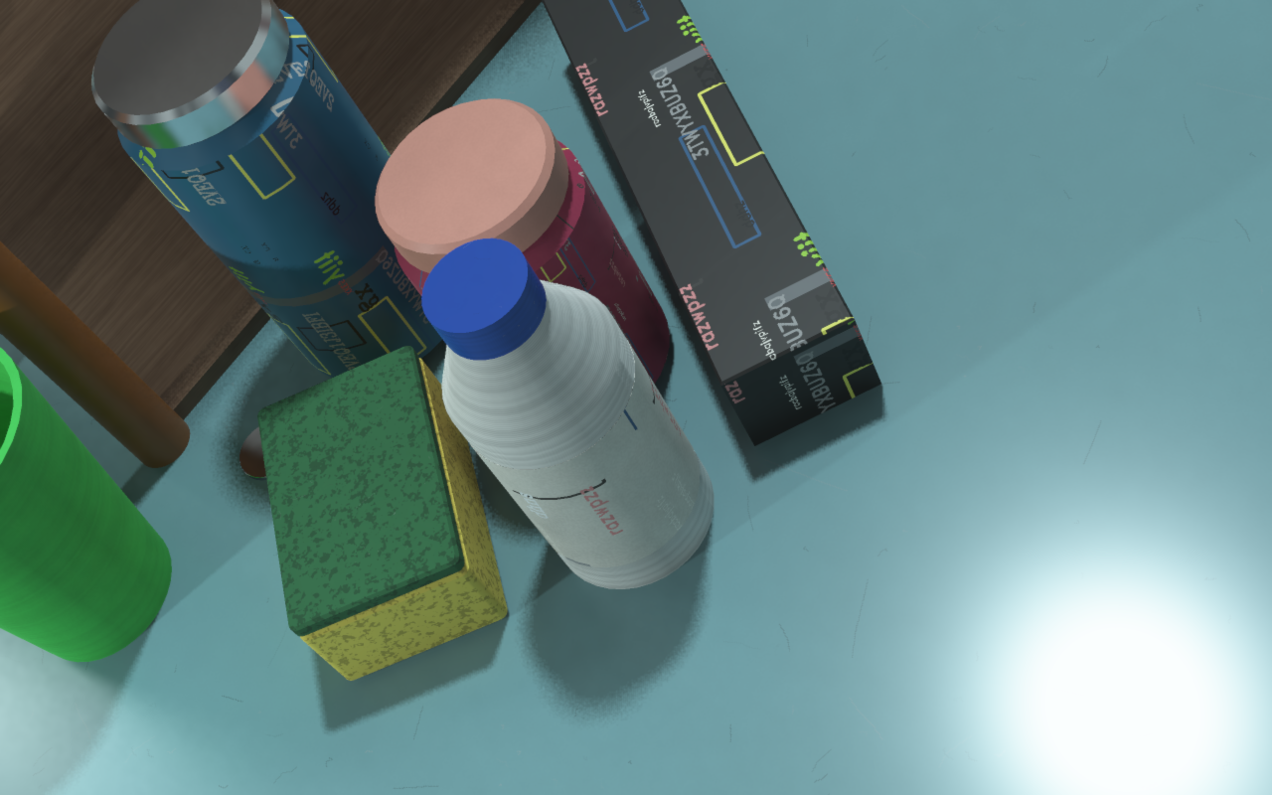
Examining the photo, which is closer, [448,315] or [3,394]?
[448,315]

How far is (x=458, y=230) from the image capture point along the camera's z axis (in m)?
0.52

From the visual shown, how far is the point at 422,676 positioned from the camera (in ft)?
1.86

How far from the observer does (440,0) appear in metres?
0.72

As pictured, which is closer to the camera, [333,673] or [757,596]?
[757,596]

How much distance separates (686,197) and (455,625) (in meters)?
0.15

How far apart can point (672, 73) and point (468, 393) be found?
0.582 feet

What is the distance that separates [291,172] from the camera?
0.55m

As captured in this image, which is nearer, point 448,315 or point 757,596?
point 448,315

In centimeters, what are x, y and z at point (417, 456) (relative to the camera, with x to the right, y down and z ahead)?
(-6.7, 1.8, 56.1)

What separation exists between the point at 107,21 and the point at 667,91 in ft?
1.00

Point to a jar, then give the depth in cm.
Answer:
[264, 169], 54.4 cm

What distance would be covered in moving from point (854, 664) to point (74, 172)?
1.328ft

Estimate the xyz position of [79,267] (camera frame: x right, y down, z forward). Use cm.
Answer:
(-21.7, -5.1, 71.1)

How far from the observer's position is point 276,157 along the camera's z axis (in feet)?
1.78

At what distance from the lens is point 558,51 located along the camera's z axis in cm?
69.6

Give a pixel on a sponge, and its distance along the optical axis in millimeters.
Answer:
(378, 517), 554 millimeters

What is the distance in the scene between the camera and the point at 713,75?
1.998 feet

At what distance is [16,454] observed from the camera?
535mm
